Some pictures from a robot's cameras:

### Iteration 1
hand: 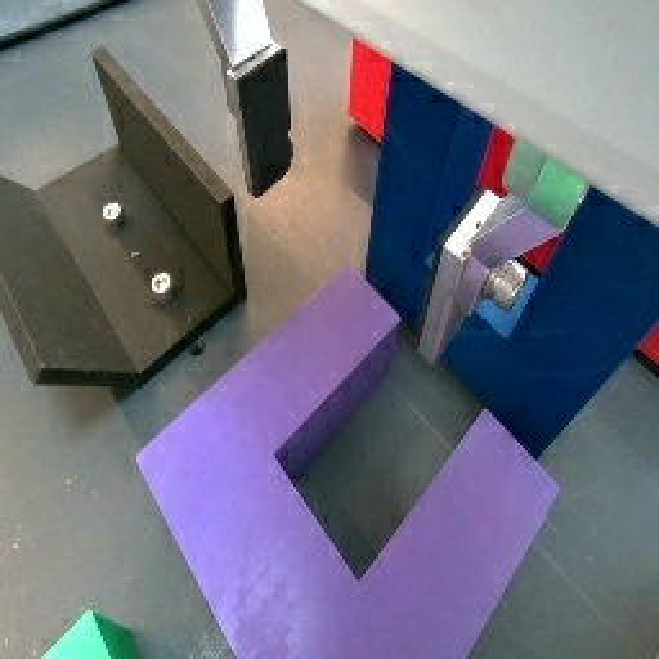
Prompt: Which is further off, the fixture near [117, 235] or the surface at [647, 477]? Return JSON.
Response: {"estimate": "fixture near [117, 235]"}


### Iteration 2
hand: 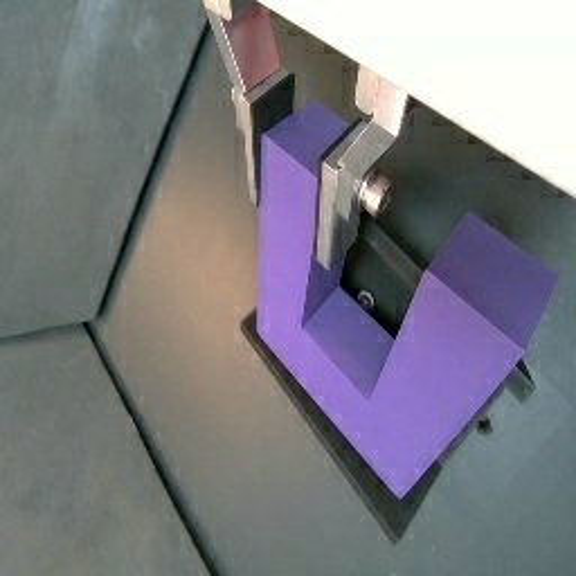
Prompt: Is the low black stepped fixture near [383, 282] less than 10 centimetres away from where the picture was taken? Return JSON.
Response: {"estimate": false}

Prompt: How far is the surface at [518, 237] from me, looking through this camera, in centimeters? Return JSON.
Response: {"estimate_cm": 17.2}

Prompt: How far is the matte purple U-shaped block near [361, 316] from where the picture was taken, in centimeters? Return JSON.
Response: {"estimate_cm": 17.6}

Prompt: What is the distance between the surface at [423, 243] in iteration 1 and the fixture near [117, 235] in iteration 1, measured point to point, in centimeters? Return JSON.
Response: {"estimate_cm": 15.5}

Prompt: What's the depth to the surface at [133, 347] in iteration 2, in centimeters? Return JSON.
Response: {"estimate_cm": 32.0}

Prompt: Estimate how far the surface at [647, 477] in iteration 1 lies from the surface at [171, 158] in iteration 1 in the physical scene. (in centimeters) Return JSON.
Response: {"estimate_cm": 22.9}

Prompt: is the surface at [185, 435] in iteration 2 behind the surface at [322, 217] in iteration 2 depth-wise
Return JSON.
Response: {"estimate": true}

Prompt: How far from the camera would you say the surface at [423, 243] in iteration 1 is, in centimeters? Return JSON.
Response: {"estimate_cm": 16.4}

